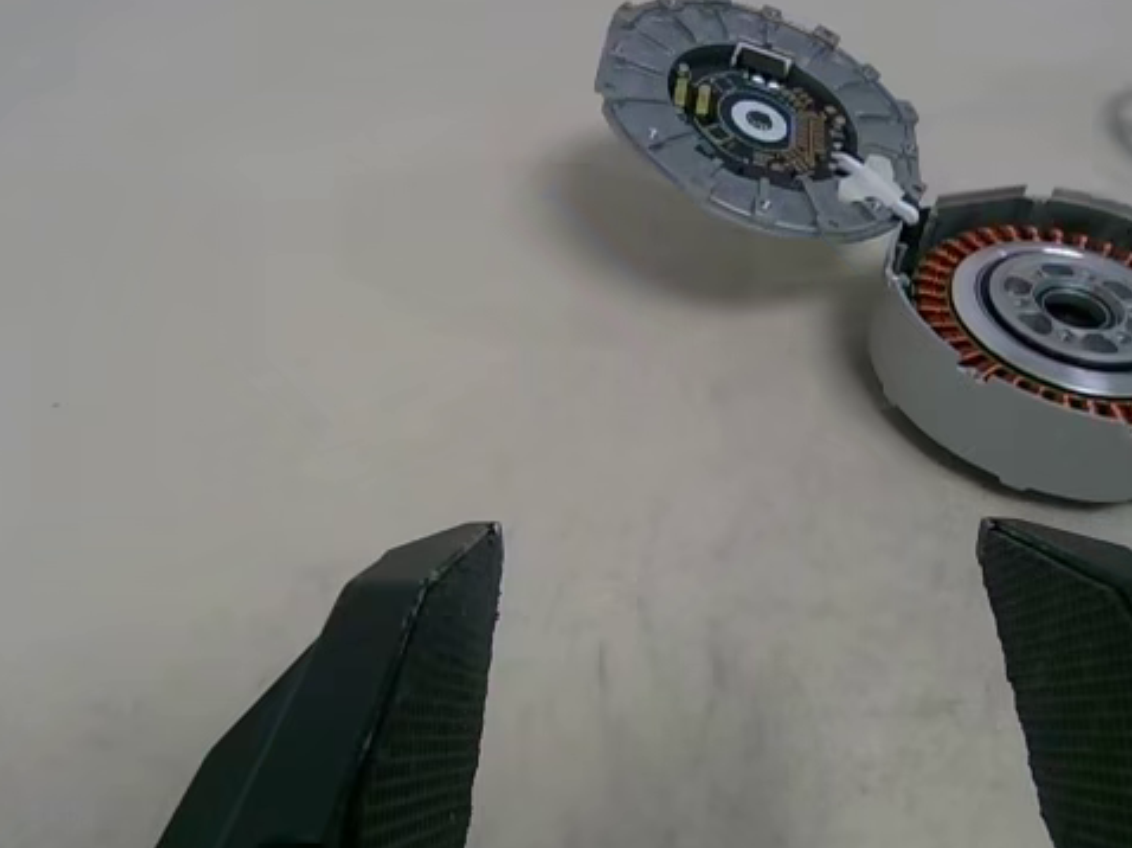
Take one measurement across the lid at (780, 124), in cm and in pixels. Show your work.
Real size ≈ 8.7 cm
Edge pixels: (603, 54), (920, 180)
Size in the image = √((920 − 603)² + (180 − 54)²) = 341 px
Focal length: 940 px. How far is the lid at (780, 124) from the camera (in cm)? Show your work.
Distance from the camera = focal length × real size ÷ size in the image = 940 × 8.7 ÷ 341 = 24.0 cm
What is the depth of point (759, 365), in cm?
22.7
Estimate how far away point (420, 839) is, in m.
0.072
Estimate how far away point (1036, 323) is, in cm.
21.4
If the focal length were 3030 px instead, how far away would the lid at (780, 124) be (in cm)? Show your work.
Distance from the camera = focal length × real size ÷ size in the image = 3030 × 8.7 ÷ 341 = 77.3 cm
